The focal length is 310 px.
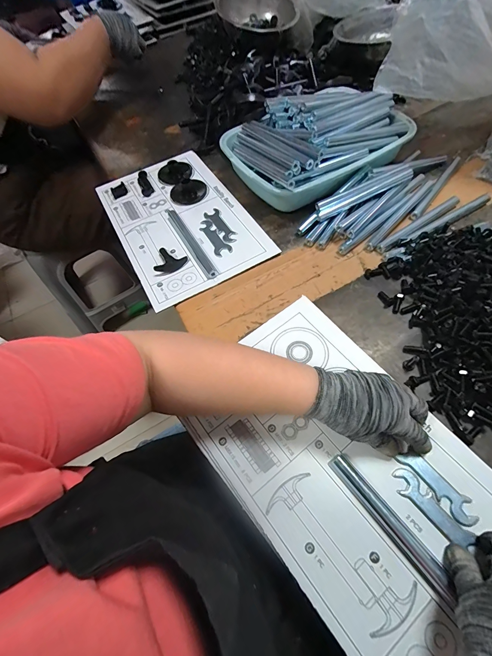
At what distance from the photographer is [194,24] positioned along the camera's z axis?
1.081m

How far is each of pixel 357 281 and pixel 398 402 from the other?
0.729 ft

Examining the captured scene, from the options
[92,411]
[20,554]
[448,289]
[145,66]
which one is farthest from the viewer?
[145,66]

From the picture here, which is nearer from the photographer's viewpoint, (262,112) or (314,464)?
(314,464)

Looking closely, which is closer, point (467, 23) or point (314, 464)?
point (314, 464)

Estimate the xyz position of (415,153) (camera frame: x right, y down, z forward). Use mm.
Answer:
(331, -341, 603)

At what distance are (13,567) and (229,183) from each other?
64.0cm

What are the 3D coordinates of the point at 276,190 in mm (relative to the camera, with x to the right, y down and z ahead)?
(49, -224, 502)

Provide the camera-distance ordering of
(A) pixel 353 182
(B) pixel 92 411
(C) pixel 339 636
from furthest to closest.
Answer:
1. (A) pixel 353 182
2. (C) pixel 339 636
3. (B) pixel 92 411

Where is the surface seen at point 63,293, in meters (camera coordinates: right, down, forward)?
(-0.661, -0.127, 1.119)

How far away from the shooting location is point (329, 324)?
1.389 feet

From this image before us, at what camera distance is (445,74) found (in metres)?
0.518

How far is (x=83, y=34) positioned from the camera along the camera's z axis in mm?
644

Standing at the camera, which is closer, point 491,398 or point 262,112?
point 491,398

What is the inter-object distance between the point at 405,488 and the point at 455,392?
0.428 feet

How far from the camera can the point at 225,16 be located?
80.2 centimetres

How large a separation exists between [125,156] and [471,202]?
70.4 cm

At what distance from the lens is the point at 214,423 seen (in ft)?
1.185

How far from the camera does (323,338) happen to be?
1.345 feet

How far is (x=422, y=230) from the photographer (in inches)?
19.25

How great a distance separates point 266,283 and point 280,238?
0.105 metres

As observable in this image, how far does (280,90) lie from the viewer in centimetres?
61.9

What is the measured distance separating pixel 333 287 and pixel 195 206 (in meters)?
0.307
